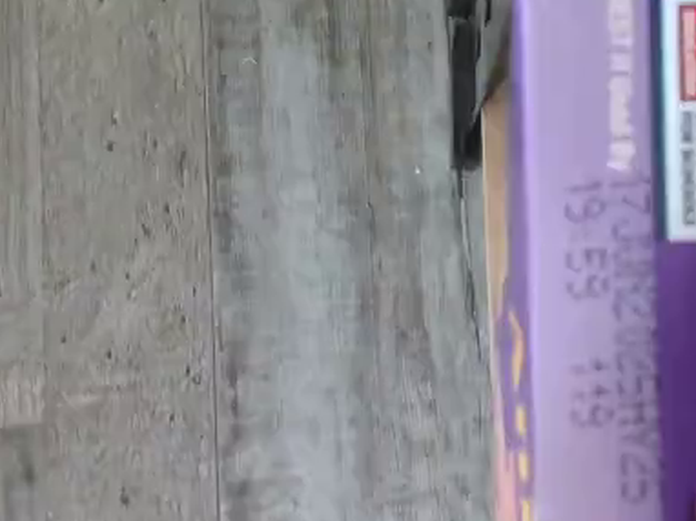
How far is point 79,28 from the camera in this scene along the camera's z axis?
15.33 inches

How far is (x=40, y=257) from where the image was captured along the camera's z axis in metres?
0.384

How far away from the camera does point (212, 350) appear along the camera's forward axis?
38.0cm

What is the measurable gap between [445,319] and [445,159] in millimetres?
56

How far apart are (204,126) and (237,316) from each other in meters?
0.067

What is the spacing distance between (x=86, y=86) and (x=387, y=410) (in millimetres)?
152

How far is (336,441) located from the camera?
0.376m

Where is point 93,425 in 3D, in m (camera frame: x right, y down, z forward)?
(-0.085, 0.055, 0.379)

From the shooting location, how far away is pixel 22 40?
390 millimetres

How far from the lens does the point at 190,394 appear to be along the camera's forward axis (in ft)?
1.244

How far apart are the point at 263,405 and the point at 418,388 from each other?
5.3cm

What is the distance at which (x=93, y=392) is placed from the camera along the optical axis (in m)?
0.380

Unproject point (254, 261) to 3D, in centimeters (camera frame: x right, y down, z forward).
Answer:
(-3.2, 0.0, 38.2)

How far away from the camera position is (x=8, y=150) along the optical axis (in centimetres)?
38.8

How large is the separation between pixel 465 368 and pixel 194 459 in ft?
0.318

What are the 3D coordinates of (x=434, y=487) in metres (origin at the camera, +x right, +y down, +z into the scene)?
(0.030, 0.077, 0.374)

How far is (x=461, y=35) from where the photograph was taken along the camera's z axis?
1.214 feet

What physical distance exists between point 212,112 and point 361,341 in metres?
0.095
